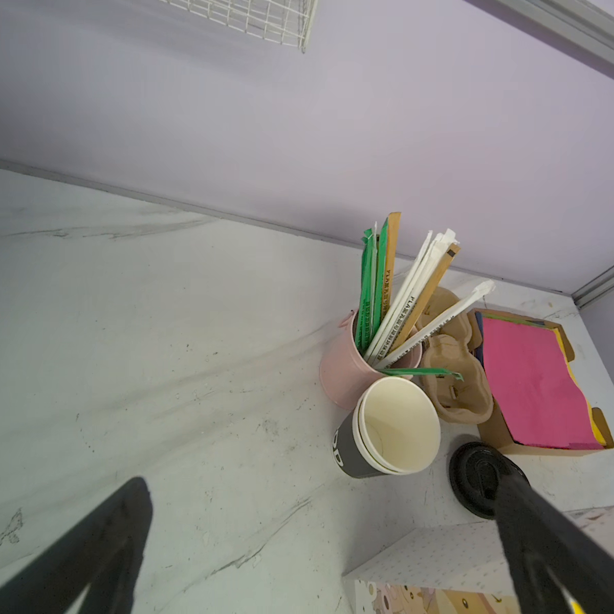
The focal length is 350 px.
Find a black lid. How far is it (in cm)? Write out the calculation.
Pixel: (479, 465)
Edges: (459, 501), (502, 455)
Size in pixels = sqrt((502 - 459)^2 + (501 - 455)^2) = 63 px
Physical size ≈ 8.7 cm
Depth = focal length * physical size / size in pixels = 350 * 8.7 / 63 = 48.3 cm
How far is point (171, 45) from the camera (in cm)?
40.1
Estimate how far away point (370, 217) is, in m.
0.62
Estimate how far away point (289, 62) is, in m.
0.42
